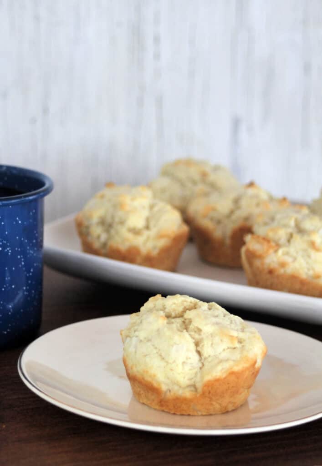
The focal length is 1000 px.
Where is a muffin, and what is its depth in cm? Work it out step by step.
Pixel: (191, 356)
Edges: (122, 339), (258, 371)
Apparent size = √((258 - 122)² + (371 - 339)²) = 140 px
Real size ≈ 7.0 cm
Depth = focal length · real size / apparent size = 1000 · 7.0 / 140 = 50.0 cm
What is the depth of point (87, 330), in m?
0.576
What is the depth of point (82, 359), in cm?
54.5
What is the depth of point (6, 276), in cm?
57.3
